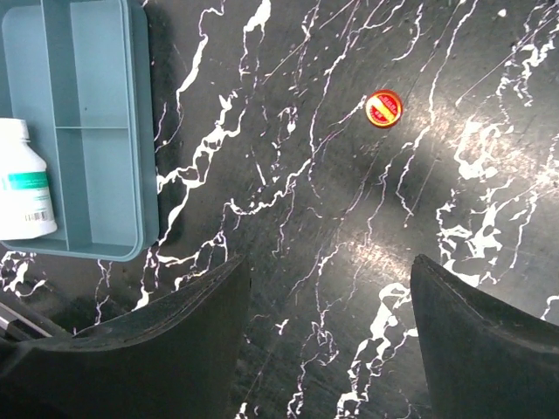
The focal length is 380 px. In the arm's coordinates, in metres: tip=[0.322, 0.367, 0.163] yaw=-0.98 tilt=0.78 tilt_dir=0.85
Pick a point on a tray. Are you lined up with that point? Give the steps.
Tray: at (59, 67)
Going straight down, the gripper lands at: (375, 216)
Gap right in the picture: about -0.260 m
Gap up in the picture: about 0.122 m
Picture right, in the arm's axes = (cos(yaw), sin(yaw)) = (cos(-0.98), sin(-0.98)) = (0.557, -0.830)
Picture up, in the arm's axes = (-sin(yaw), cos(yaw)) = (0.830, 0.557)
Move = gap right * picture right + gap up * picture up = -0.260 * (0.557, -0.830) + 0.122 * (0.830, 0.557) = (-0.044, 0.284) m
Goal = tip + move = (0.322, 0.367) + (-0.044, 0.284) = (0.278, 0.651) m
Distance to move = sqrt((-0.044)^2 + 0.284^2) = 0.287 m
Lined up (within 0.02 m)? 0.287 >= 0.02, so no
